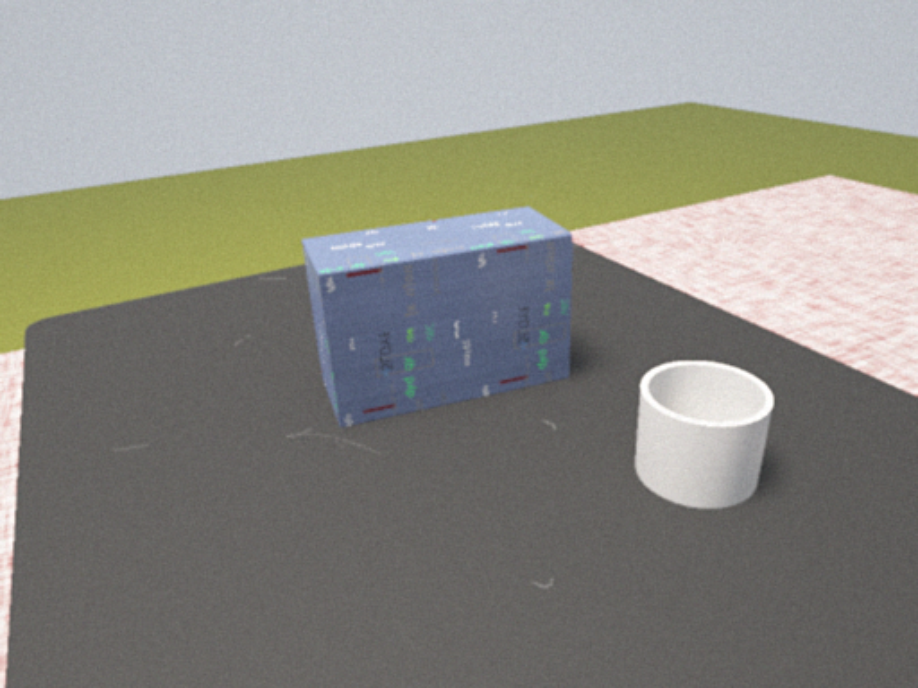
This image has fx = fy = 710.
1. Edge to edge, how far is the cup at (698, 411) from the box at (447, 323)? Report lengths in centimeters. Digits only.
6.2
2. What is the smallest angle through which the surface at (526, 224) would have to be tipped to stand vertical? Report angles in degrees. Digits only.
90
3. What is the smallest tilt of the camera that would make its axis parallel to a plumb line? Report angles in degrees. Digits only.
63
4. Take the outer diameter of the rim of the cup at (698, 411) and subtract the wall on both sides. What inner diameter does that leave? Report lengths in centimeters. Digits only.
4.2
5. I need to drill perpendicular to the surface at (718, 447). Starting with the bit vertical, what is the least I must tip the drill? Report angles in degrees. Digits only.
90
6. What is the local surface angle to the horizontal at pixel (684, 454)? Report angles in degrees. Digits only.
90
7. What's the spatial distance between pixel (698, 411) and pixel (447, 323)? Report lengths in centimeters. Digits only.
11.1
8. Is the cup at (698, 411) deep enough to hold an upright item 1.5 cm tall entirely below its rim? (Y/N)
Y.
